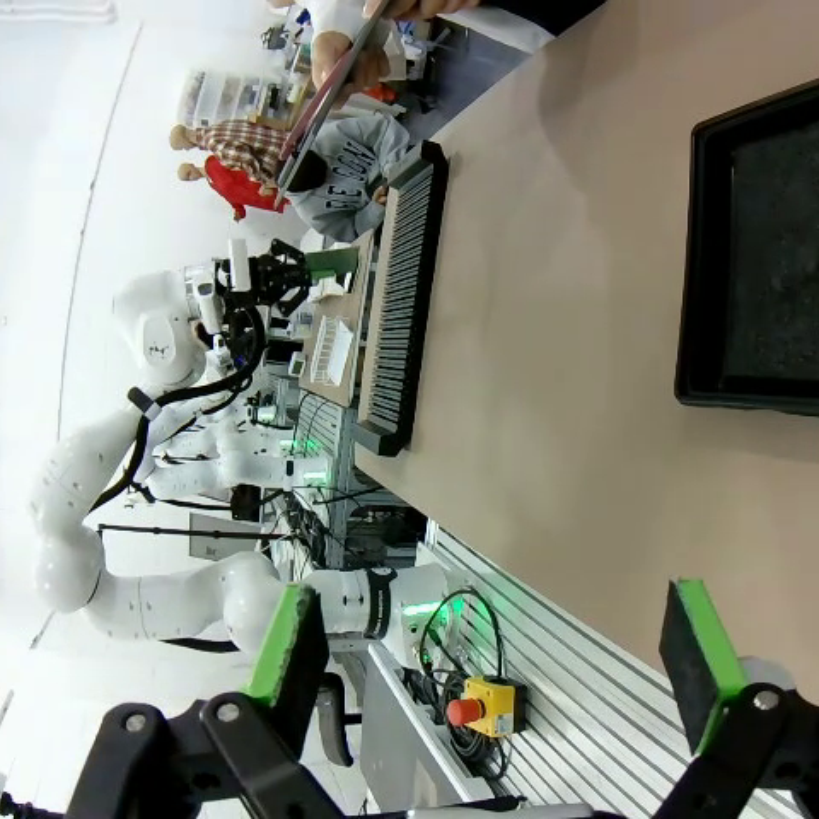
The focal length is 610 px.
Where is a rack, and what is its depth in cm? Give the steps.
Location: (400, 290)
Opposite edges: (377, 455), (420, 144)
Size in pixels = sqrt((420 - 377)^2 + (455 - 144)^2) = 314 px
Real size: about 47.9 cm
Distance = focal length * real size / size in pixels = 610 * 47.9 / 314 = 93.1 cm
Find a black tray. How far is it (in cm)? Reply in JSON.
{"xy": [778, 239], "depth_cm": 32.2}
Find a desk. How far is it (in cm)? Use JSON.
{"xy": [591, 429], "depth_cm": 50.7}
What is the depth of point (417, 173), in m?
0.931
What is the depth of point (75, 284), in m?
4.321
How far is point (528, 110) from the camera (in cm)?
66.1
